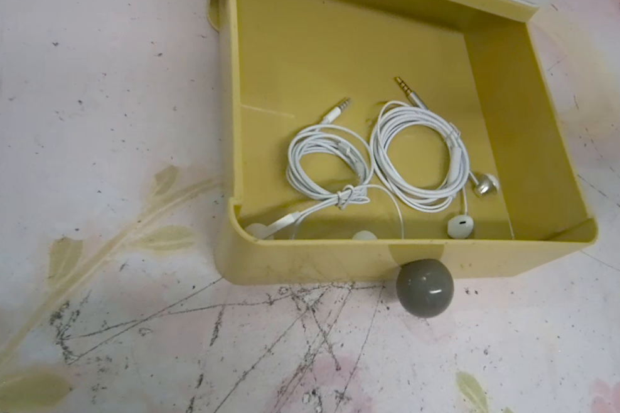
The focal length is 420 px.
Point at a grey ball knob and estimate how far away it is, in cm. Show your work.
Position in the image: (425, 277)
Edge pixels: (396, 288), (453, 288)
Span in the image = 453 − 396 = 57 px
Physical span ≈ 2.7 cm
Depth = focal length × physical span / span in the image = 420 × 2.7 / 57 = 19.9 cm
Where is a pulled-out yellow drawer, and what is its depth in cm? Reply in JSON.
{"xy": [324, 29], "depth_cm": 28.7}
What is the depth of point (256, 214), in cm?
22.5
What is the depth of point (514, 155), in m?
0.288
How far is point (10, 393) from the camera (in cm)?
16.5
